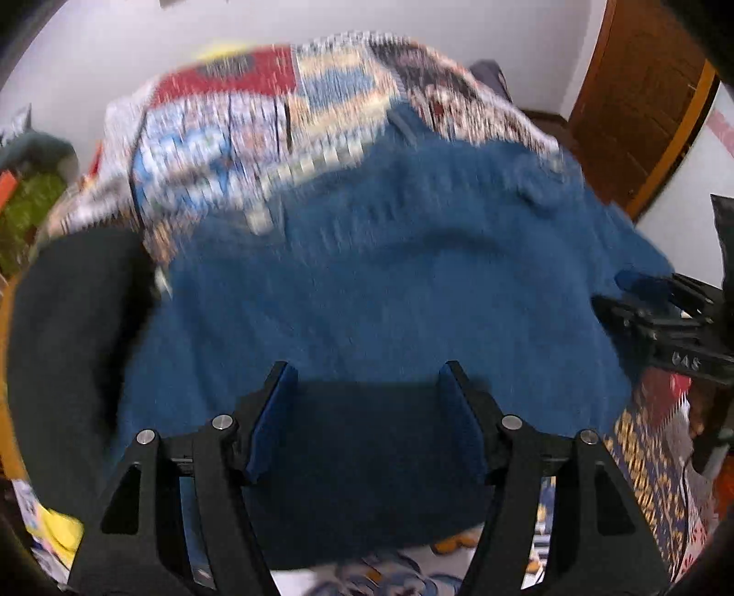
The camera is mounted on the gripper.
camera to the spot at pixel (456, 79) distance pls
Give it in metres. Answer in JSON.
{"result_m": 0.348}
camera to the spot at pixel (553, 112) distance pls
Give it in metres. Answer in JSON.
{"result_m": 1.379}
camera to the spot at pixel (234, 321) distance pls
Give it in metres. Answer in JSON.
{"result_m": 0.143}
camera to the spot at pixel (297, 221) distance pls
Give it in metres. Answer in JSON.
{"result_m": 0.178}
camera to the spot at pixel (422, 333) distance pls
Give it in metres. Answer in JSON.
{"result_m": 0.140}
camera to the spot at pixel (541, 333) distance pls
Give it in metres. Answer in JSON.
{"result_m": 0.139}
